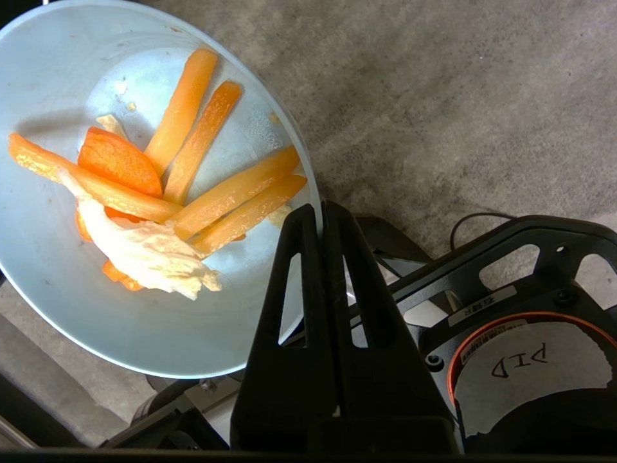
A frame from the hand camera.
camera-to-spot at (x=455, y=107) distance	0.680 m
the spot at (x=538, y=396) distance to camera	0.183 m
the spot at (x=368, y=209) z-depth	0.767 m
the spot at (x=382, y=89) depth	0.677 m
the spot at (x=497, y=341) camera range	0.221 m
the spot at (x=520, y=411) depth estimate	0.183 m
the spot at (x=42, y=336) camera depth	0.993 m
